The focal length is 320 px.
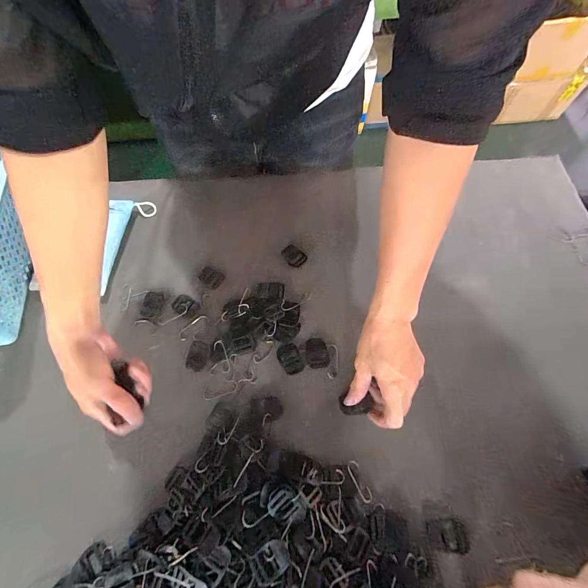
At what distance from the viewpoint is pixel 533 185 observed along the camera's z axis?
53.6cm

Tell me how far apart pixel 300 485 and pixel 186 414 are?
6.05 inches

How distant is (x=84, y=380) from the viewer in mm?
301

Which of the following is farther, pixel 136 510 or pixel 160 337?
pixel 160 337

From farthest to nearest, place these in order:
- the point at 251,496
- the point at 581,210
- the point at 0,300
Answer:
the point at 581,210
the point at 0,300
the point at 251,496

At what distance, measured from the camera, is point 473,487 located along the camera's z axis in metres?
0.373

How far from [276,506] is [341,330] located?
213 mm

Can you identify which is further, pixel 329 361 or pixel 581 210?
pixel 581 210

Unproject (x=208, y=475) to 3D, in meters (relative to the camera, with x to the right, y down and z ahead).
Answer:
(-0.096, 0.199, 0.356)

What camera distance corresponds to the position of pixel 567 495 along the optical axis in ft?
1.220

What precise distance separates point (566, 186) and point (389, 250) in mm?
413

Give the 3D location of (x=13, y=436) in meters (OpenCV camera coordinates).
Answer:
(-0.359, 0.180, 0.390)

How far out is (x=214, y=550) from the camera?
32.1cm

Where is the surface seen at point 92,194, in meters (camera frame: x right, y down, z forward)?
(-0.201, -0.099, 0.301)

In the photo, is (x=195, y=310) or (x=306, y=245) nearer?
(x=195, y=310)

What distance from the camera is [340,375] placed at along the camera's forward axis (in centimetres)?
41.8

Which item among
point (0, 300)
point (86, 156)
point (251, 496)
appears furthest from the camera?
point (0, 300)

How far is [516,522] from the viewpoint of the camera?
0.362 m

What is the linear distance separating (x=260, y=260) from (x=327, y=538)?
0.342 metres

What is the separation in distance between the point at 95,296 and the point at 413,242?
32.8 centimetres

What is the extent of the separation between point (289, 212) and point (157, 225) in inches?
8.57

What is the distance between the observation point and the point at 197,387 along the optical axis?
0.407 meters

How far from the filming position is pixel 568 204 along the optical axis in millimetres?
524
